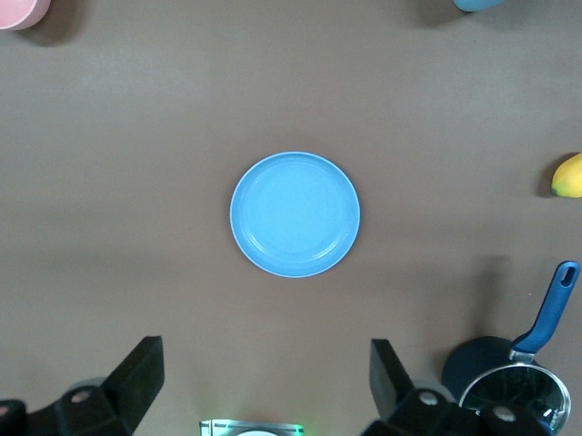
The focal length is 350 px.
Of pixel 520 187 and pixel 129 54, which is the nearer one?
pixel 129 54

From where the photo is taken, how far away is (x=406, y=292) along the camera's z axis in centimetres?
59.6

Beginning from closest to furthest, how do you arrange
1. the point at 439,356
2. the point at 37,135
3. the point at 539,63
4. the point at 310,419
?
the point at 539,63
the point at 37,135
the point at 439,356
the point at 310,419

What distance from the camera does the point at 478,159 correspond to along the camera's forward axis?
53.7 centimetres

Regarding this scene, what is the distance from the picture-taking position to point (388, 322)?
0.611 metres

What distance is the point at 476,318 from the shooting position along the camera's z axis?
60.5 cm

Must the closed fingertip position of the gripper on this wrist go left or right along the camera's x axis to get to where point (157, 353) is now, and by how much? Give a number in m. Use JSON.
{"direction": "left", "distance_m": 0.045}

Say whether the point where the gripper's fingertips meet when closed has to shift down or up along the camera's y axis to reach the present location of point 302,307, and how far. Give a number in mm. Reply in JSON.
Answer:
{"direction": "down", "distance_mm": 92}

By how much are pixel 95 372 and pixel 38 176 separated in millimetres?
370

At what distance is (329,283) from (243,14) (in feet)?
1.419

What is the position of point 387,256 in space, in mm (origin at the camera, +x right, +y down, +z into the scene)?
(156, 61, 581)

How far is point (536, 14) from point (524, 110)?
5.06 inches

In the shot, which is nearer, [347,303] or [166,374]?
[347,303]

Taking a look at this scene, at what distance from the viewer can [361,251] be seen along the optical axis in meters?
0.580

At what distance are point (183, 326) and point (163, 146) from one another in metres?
0.313

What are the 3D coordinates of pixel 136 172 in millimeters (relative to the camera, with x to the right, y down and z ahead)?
(-248, -75, 555)

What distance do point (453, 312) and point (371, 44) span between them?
17.85 inches

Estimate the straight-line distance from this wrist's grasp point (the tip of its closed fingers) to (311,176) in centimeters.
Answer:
40.4

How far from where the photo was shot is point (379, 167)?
1.787 feet

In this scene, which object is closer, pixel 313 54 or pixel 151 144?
pixel 313 54

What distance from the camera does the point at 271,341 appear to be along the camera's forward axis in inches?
24.65

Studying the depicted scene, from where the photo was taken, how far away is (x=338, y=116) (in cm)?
52.7

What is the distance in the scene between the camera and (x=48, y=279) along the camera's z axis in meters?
0.606

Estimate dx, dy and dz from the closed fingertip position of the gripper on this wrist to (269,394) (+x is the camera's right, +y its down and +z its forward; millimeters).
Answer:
(-33, 269, 491)

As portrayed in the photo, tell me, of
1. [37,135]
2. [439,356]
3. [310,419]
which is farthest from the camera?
[310,419]

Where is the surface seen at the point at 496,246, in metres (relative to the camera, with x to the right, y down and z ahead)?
(0.332, 0.045, 0.571)

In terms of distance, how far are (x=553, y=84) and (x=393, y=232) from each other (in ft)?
1.029
